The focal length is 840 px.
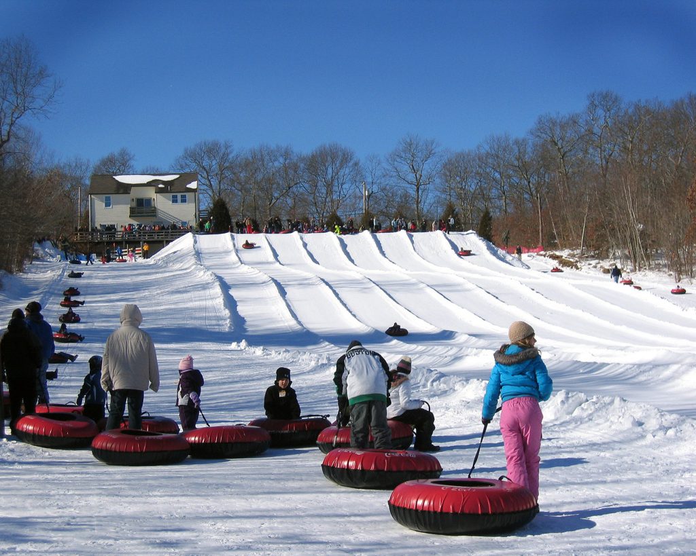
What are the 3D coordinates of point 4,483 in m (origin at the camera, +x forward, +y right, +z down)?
(6.64, -2.72, 1.62)

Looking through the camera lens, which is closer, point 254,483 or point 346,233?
point 254,483

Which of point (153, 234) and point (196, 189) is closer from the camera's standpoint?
point (153, 234)

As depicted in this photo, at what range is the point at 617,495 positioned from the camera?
6.51 m

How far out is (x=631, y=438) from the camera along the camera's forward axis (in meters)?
9.23

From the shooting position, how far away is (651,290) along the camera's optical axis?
37562mm

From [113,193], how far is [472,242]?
37844 millimetres

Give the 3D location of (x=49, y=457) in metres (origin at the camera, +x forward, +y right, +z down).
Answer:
(8.18, -2.91, 1.75)

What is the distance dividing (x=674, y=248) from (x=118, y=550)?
47383 millimetres

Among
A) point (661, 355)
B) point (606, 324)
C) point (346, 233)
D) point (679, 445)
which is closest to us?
point (679, 445)

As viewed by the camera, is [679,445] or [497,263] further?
[497,263]

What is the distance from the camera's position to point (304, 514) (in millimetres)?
5727

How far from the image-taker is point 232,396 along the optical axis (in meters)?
14.1

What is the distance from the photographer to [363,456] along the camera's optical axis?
22.0ft

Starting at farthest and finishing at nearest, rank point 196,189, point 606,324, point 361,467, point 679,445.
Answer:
point 196,189
point 606,324
point 679,445
point 361,467

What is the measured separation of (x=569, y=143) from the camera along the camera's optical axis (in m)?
78.9

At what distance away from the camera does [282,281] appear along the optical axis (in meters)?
37.5

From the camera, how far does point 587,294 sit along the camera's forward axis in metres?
33.8

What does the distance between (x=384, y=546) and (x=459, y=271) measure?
3625 cm

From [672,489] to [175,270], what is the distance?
119ft

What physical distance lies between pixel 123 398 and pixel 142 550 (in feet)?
12.3

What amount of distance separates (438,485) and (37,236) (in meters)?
36.8

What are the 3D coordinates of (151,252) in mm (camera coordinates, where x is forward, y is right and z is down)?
(59469, -13891, -1830)
